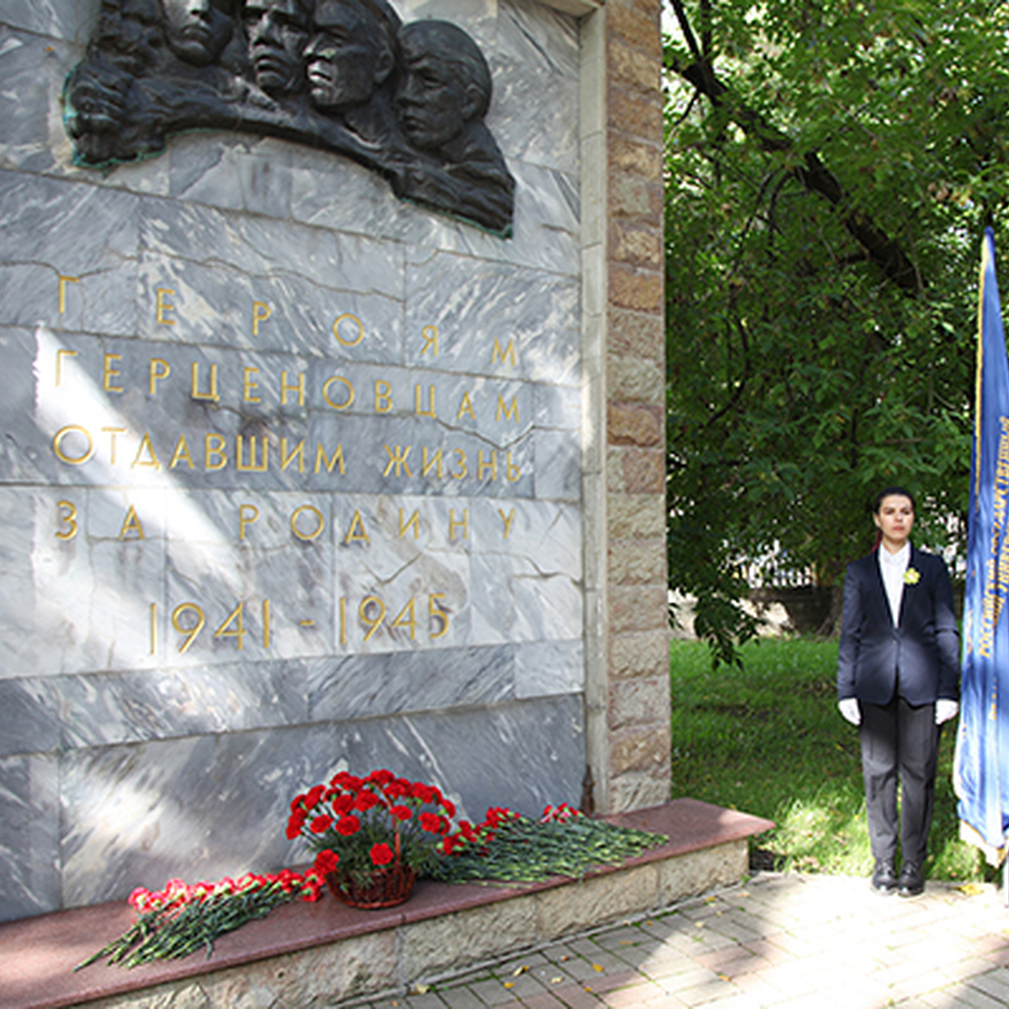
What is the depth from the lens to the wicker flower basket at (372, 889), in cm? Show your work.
Edge pixels: (330, 892), (416, 880)
True span across the line of sight ≈ 30.4 cm
Span in pixels = sqrt((416 - 330)^2 + (892 - 880)^2) = 87 px
Focal length ≈ 1020 px
Distance = focal length * true span / span in pixels = 1020 * 30.4 / 87 = 356.4 cm
